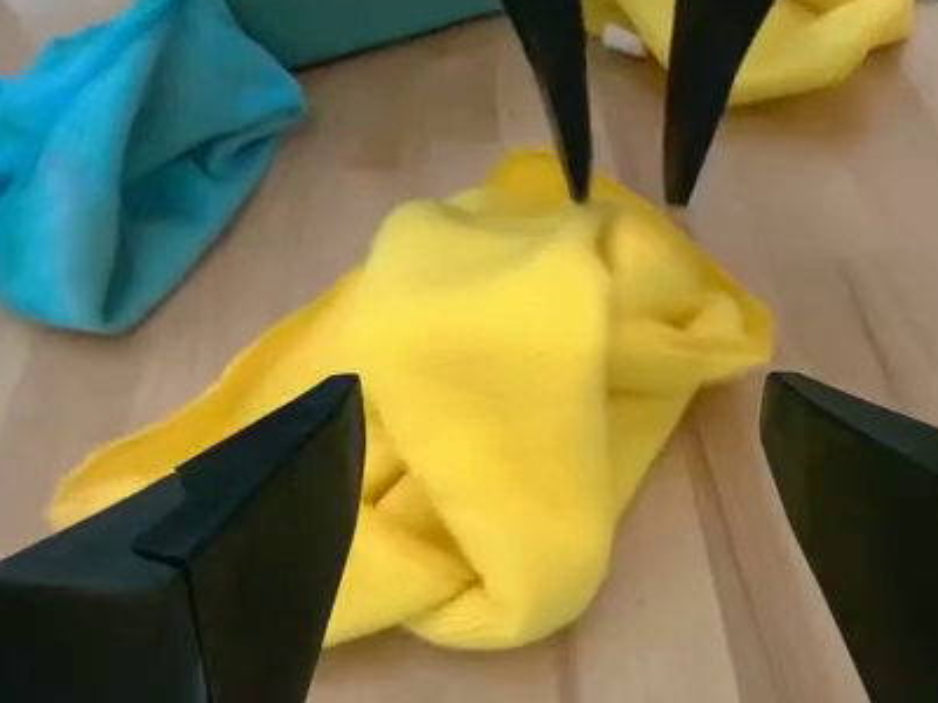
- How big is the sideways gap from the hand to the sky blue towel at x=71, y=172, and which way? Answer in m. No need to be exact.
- 0.17 meters left
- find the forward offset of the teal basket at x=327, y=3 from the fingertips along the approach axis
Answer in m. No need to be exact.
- 0.29 meters
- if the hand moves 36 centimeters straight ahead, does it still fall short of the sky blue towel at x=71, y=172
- no
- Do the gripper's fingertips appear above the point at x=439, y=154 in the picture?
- no
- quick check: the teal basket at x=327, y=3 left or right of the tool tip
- left
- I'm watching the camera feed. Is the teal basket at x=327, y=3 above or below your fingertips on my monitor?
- above
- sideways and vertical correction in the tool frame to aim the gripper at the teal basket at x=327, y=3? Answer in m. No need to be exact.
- 0.09 meters left; 0.06 meters up
